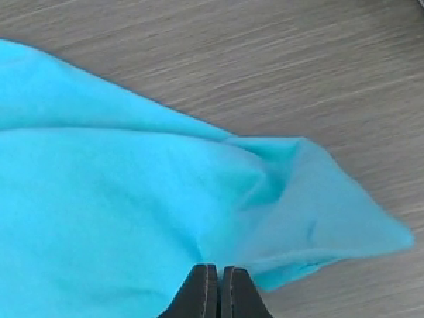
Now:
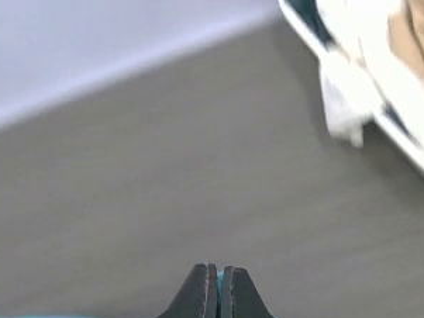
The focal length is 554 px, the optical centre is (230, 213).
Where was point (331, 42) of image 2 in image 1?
out of view
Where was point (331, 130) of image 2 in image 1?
out of view
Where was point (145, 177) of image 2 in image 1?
out of view
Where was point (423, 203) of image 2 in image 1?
[418, 48]
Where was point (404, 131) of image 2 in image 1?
out of view
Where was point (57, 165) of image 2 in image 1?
out of view
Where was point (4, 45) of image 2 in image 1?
out of view
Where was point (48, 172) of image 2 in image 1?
out of view
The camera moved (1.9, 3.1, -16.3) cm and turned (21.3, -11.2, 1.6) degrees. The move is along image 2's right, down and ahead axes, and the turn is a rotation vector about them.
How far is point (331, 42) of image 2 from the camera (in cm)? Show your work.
Match in image 1: out of view, so can't triangulate
Depth by eye ≈ 53.4 cm
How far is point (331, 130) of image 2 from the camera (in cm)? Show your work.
Match in image 1: out of view, so can't triangulate
Depth by eye ≈ 53.6 cm
